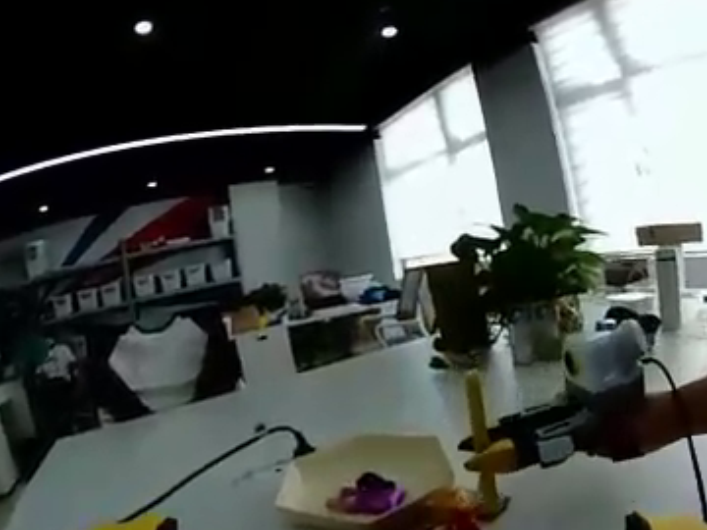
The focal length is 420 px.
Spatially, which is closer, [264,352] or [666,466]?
[666,466]

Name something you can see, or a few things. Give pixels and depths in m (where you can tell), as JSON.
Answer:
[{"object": "potted plant", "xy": [539, 265], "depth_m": 0.863}, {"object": "bottle", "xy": [668, 285], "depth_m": 0.859}, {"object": "black cable", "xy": [303, 444]}, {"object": "purple candy", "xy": [370, 497], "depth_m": 0.381}, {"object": "white hexagonal container", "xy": [326, 483], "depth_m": 0.458}]

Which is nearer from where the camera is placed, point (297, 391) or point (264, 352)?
point (297, 391)

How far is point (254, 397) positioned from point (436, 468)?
26.11 inches

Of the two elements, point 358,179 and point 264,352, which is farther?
point 358,179

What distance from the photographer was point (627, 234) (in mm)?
2111

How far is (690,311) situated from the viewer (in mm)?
1019

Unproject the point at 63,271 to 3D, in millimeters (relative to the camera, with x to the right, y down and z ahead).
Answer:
(-3603, -99, 4209)

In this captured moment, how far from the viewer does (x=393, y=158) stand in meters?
4.272

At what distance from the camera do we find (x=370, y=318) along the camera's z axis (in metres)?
3.029

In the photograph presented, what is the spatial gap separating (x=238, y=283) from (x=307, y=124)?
83.66 inches

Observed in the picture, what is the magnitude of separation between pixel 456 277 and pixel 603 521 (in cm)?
89.5

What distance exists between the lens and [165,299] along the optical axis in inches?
179.88

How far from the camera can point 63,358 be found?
3382 millimetres

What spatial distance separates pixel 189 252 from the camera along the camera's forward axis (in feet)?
15.854

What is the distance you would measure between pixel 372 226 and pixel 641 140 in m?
3.186

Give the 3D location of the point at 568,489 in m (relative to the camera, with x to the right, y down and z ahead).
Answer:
(0.219, 0.225, 0.334)

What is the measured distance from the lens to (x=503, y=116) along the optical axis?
2833 millimetres
